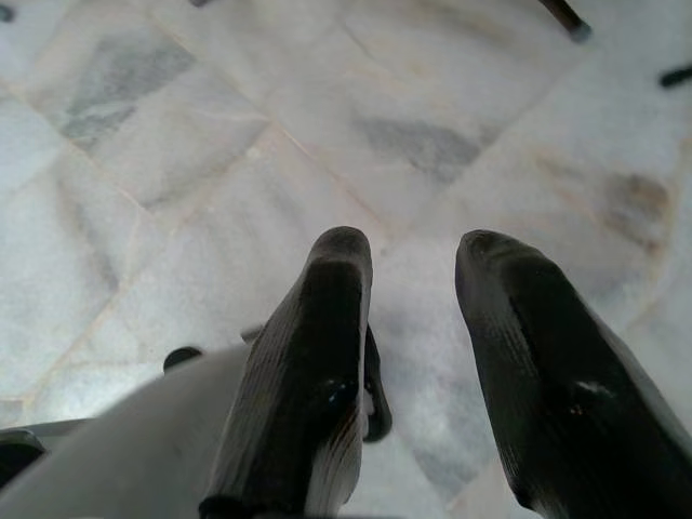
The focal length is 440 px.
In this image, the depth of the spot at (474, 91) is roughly 65.4 cm.
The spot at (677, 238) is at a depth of 60.8 cm.
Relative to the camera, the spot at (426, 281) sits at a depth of 63.0 cm.
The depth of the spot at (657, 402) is 6.1 cm.
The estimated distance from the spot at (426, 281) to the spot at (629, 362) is 57.3 cm.
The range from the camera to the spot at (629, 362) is 6.3 cm.
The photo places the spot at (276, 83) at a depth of 69.0 cm.
